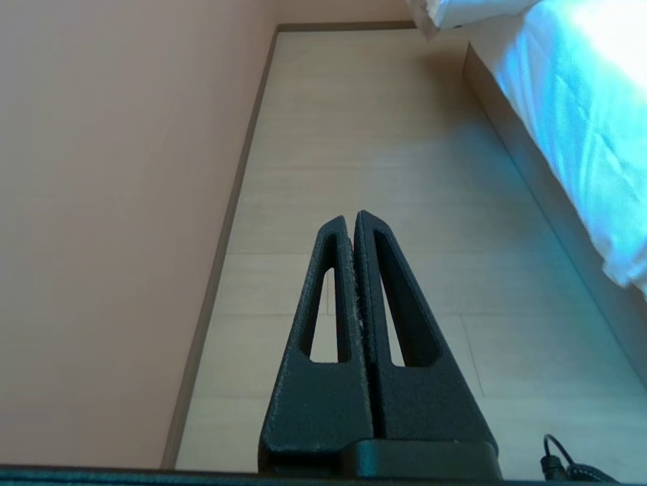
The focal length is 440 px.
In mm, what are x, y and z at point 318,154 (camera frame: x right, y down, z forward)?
(-17, -289, 1447)

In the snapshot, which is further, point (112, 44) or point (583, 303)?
point (583, 303)

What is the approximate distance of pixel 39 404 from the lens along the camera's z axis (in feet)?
1.357

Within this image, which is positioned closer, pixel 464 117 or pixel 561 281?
pixel 561 281

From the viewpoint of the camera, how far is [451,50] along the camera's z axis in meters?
2.068

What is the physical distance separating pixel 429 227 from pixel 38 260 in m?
0.952

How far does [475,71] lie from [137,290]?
61.00 inches

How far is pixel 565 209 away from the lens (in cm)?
108.2

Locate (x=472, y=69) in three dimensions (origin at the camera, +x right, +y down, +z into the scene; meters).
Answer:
(0.584, -0.680, 1.744)

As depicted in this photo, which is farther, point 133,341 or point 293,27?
point 293,27

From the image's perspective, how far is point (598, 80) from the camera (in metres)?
0.681

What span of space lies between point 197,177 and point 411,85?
47.22 inches

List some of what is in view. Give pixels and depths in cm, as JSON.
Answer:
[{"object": "bed", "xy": [615, 169], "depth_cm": 62.6}]

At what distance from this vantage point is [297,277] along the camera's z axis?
3.468 feet

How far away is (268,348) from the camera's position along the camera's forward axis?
0.912m

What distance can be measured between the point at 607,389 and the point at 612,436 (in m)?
0.094

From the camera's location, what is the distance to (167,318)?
0.750 m

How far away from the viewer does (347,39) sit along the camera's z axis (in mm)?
2211
